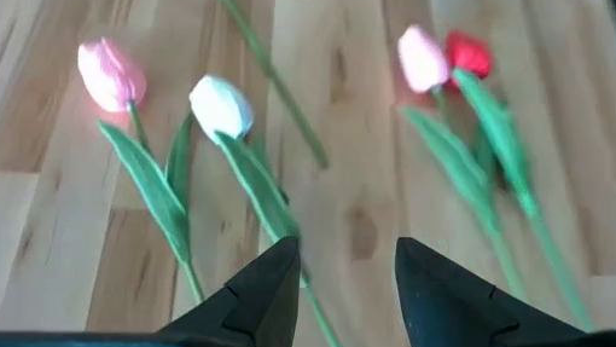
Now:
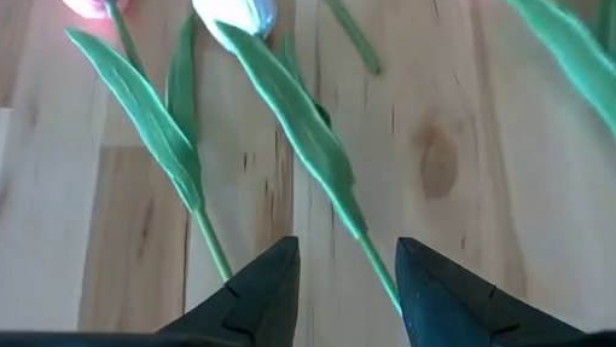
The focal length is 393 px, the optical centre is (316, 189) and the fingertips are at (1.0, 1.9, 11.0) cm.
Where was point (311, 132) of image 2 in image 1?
[273, 207]
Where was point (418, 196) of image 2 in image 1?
[349, 257]
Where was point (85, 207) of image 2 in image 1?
[94, 254]
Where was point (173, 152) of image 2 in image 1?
[170, 215]
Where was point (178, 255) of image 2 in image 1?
[167, 296]
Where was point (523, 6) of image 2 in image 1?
[424, 129]
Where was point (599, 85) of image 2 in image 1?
[471, 188]
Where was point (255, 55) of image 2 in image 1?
[236, 148]
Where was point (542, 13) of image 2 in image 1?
[436, 136]
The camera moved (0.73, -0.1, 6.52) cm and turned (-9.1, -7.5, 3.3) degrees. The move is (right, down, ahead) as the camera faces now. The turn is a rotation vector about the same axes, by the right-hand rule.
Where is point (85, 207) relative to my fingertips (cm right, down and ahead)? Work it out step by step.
Match in image 1: (94, 254)
Lens distortion: small
With the camera's turn undone = (94, 254) rotated by (9.1, 7.5, -3.3) degrees = (162, 199)
Shift in x = 162 - 85 = 77 px
Pixels from centre = 162 - 316 = -154 px
Depth = (focal length · move right - pixels from centre · move ahead) / shift = (393 · 0.73 - (-154) · 6.52) / 77 = (286.89 - (-1004.08)) / 77 = 1290.97 / 77 = 16.8 cm
Right of the camera = (x - centre x) · depth / focal length = (85 - 316) · 16.8 / 393 = -9.9 cm
Down from the camera = (y - centre y) · depth / focal length = (207 - 189) · 16.8 / 393 = 0.8 cm
Offset = (right, down, depth) - fingertips = (-9.9, 0.8, 16.8) - (1.0, 1.9, 11.0) = (-10.9, -1.1, 5.8) cm
If I closed now, would that point be between the fingertips? no
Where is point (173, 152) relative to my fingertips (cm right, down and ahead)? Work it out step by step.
Match in image 1: (170, 215)
Lens distortion: small
With the camera's turn undone = (170, 215) rotated by (9.1, 7.5, -3.3) degrees = (226, 159)
Shift in x = 226 - 173 = 53 px
Pixels from centre = 226 - 316 = -90 px
Depth = (focal length · move right - pixels from centre · move ahead) / shift = (393 · 0.73 - (-90) · 6.52) / 53 = (286.89 - (-586.8)) / 53 = 873.69 / 53 = 16.5 cm
Right of the camera = (x - centre x) · depth / focal length = (173 - 316) · 16.5 / 393 = -6.0 cm
Down from the camera = (y - centre y) · depth / focal length = (152 - 189) · 16.5 / 393 = -1.6 cm
Offset = (right, down, depth) - fingertips = (-6.0, -1.6, 16.5) - (1.0, 1.9, 11.0) = (-7.0, -3.5, 5.5) cm
If I closed now, would that point be between the fingertips? no
